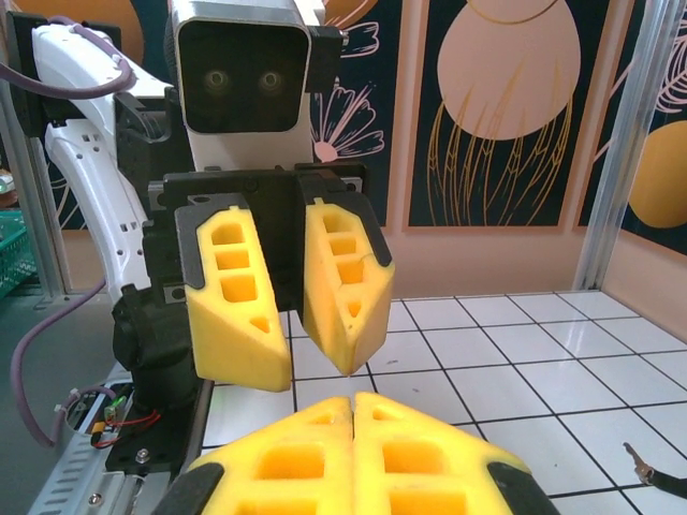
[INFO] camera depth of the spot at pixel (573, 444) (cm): 45.2
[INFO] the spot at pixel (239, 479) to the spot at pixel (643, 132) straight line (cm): 92.5
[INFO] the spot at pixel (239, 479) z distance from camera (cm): 6.0
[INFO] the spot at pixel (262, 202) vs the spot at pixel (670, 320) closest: spot at pixel (262, 202)
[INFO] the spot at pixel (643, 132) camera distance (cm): 75.3
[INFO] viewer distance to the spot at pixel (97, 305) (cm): 69.6
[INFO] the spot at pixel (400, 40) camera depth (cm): 67.2
